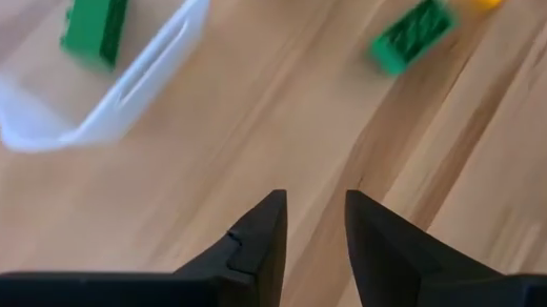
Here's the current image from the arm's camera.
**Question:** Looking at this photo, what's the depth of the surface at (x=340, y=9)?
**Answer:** Maybe 26.5 cm.

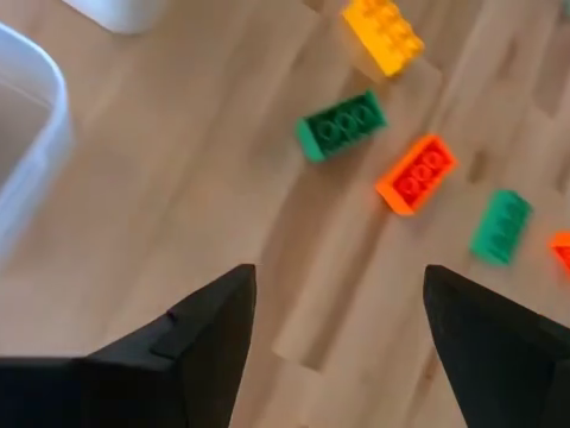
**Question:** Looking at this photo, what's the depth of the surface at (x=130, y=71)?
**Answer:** Maybe 26.2 cm.

